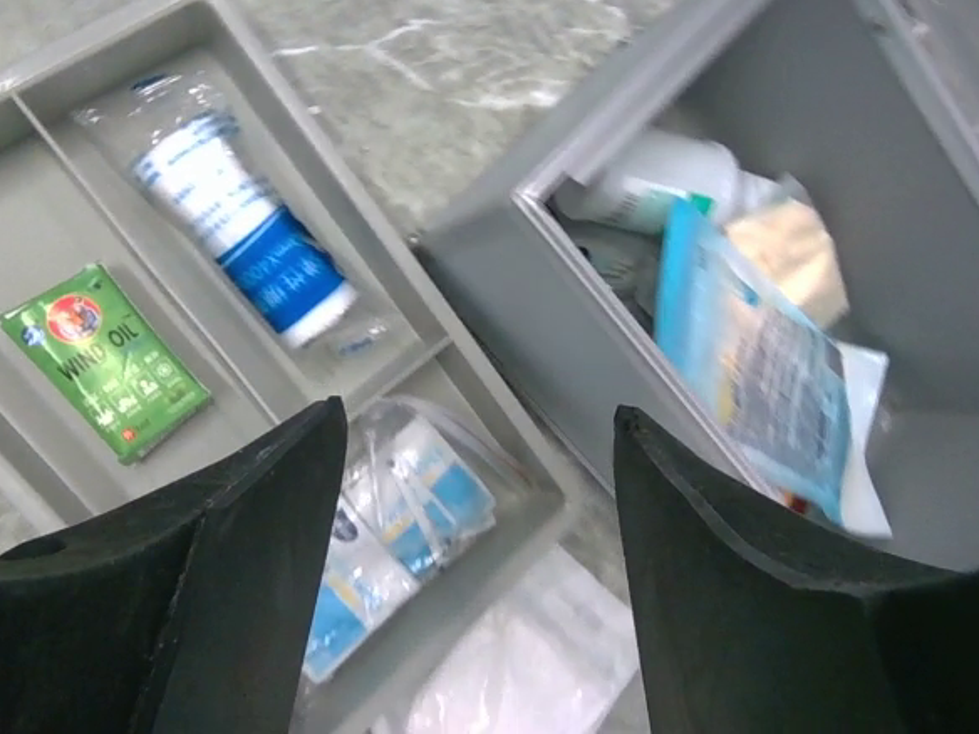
**left or right to line up w/ the green box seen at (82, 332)?
A: right
B: left**
B: left

**Is the green box still farther away than 20 cm along the line the tool tip is pointing?
A: Yes
B: No**
B: No

